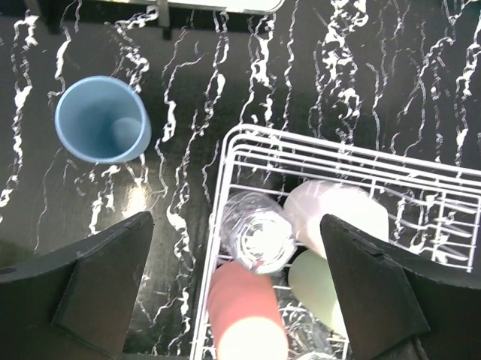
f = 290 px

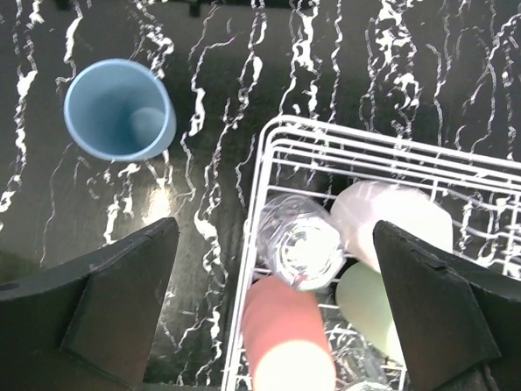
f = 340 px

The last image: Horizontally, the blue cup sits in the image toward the left.
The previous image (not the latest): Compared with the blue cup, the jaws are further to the right in the image.
